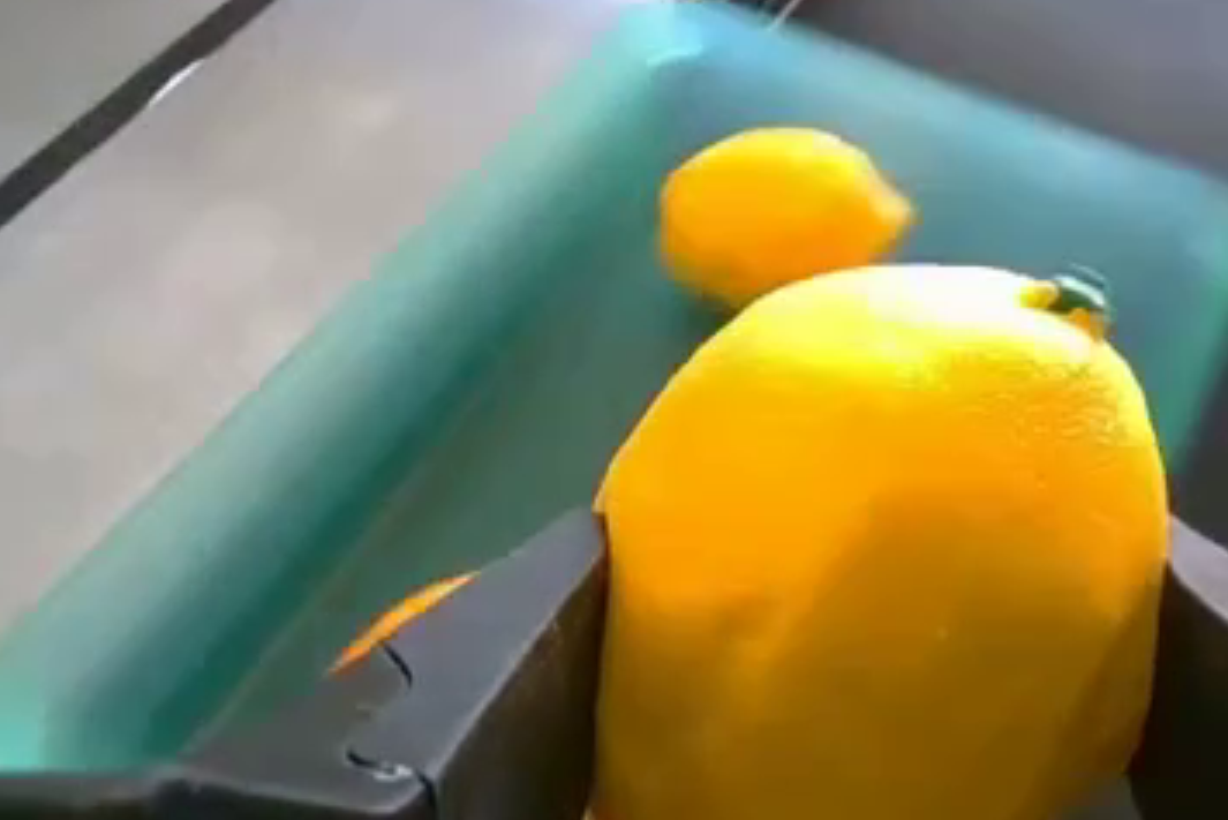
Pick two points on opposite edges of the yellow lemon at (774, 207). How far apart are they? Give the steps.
Physical size ≈ 6.4 cm
Edges: (662, 245), (878, 173)
Size in pixels = sqrt((878 - 662)^2 + (245 - 173)^2) = 228 px
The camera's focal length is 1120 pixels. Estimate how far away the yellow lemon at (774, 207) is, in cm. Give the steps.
Distance = focal length * physical size / size in pixels = 1120 * 6.4 / 228 = 31.4 cm
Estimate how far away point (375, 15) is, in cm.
168.4
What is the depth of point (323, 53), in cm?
163.8
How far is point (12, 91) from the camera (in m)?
1.585
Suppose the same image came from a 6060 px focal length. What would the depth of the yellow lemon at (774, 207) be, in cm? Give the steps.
Distance = focal length * physical size / size in pixels = 6060 * 6.4 / 228 = 170.1 cm
